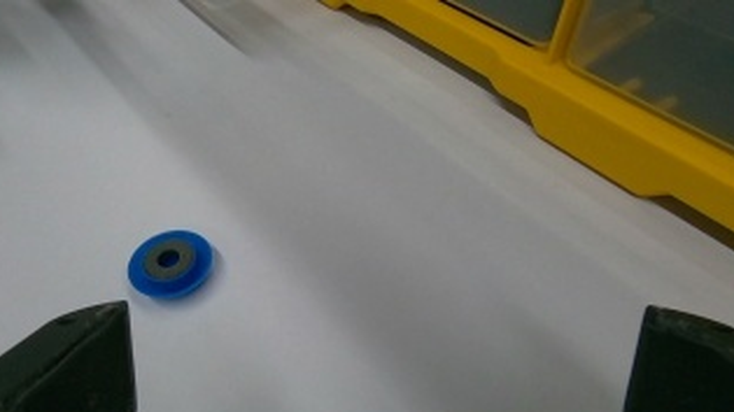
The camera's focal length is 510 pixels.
Before I pick it up, is the small blue disc at column 168, row 268 wider than 0.01 metres? (Y/N)
Y
